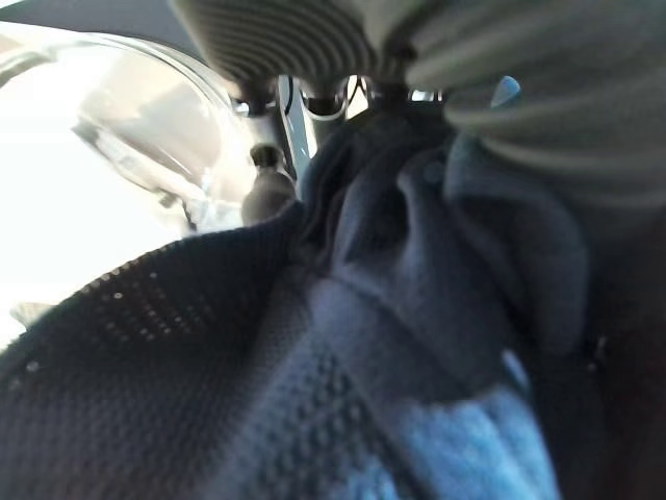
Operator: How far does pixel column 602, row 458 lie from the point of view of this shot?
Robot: 6.5 cm.
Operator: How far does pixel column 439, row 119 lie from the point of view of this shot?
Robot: 9.1 cm.
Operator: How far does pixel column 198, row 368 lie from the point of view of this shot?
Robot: 5.6 cm.
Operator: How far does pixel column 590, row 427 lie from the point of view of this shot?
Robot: 6.7 cm.
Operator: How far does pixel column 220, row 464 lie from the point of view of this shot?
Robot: 4.4 cm.
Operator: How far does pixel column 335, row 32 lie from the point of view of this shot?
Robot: 6.3 cm.
